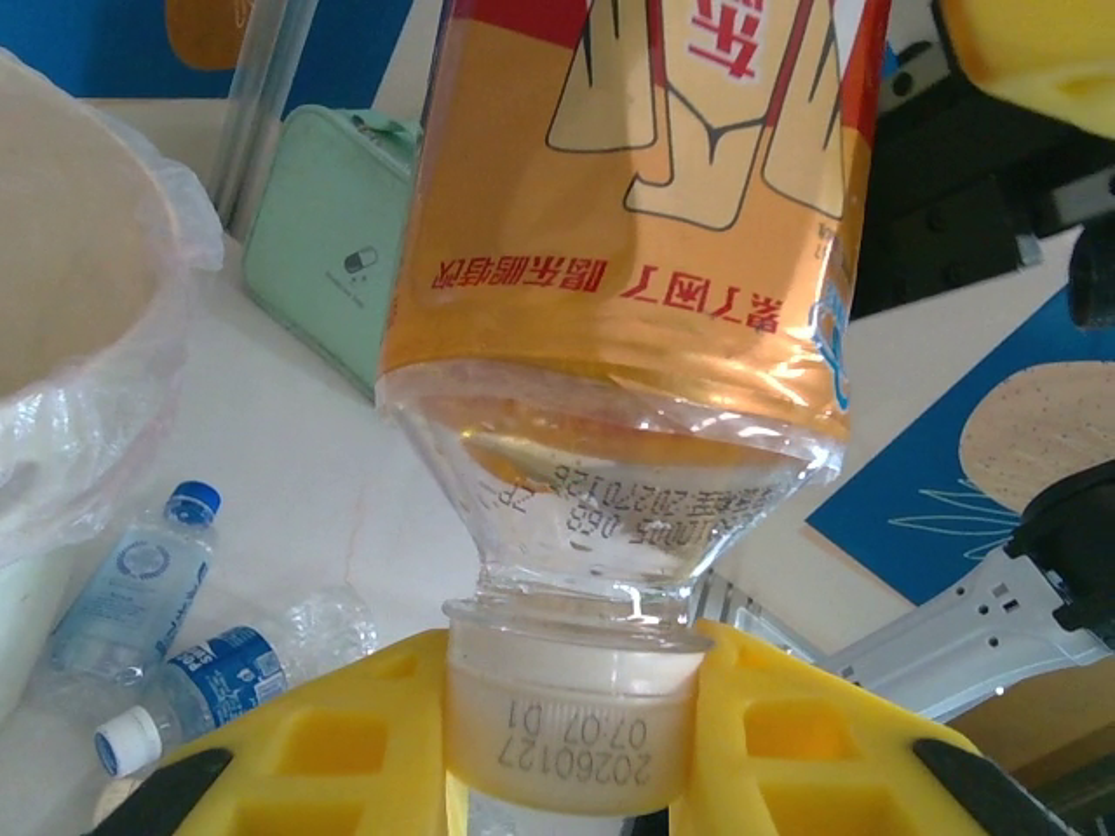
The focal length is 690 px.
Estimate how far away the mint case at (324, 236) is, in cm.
69.0
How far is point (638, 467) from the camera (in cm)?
7.5
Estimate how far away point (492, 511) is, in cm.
8.2
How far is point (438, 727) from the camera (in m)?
0.074
